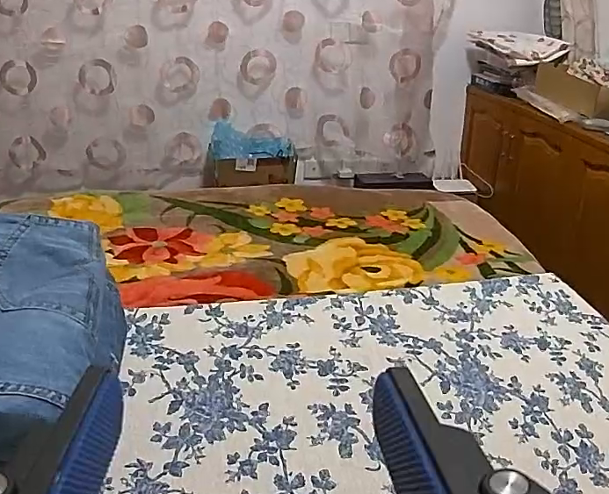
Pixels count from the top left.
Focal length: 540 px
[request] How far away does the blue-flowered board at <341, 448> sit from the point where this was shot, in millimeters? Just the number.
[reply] 383
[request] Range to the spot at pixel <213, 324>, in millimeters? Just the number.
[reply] 516
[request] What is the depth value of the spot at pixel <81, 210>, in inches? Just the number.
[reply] 53.7
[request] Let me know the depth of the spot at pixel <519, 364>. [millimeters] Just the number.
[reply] 485
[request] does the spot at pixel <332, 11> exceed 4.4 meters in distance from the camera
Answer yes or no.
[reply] no
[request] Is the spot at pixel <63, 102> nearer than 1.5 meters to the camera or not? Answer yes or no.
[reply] no
